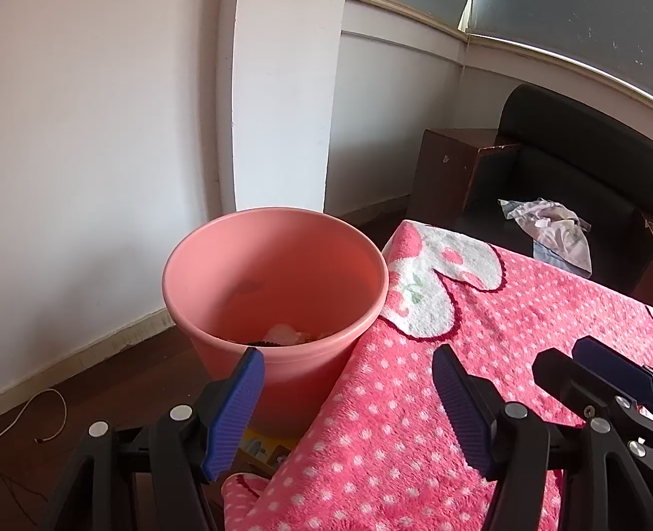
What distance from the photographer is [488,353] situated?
26.5 cm

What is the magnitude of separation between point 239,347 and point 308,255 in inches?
8.26

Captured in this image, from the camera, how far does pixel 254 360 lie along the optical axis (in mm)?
110

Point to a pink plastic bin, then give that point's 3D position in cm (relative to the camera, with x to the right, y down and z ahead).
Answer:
[273, 283], at (-7.7, 2.6, 44.4)

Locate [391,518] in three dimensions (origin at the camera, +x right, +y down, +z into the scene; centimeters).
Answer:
(3.8, 16.2, 14.7)

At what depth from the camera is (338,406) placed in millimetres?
214

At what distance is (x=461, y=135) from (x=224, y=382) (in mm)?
983

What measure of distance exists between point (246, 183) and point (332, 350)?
558mm

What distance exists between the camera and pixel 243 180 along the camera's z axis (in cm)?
68.3

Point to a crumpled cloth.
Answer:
[554, 228]

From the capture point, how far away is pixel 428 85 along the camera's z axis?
1.222 meters

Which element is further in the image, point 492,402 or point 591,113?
point 591,113

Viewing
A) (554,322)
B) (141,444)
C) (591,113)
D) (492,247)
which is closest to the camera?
(141,444)

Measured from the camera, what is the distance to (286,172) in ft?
2.457

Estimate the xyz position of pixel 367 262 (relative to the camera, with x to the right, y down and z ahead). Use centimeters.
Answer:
(4.5, -0.3, 34.1)

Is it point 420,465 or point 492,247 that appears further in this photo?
point 492,247

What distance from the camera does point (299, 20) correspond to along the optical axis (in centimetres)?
52.3

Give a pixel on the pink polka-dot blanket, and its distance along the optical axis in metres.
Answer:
(403,442), 0.196 metres

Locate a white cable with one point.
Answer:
(14,423)

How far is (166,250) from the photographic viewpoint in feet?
2.482

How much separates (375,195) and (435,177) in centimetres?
58.6

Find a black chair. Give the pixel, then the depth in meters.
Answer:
(589, 152), 0.814 meters

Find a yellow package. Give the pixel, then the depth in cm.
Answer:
(263, 444), 37.1 cm
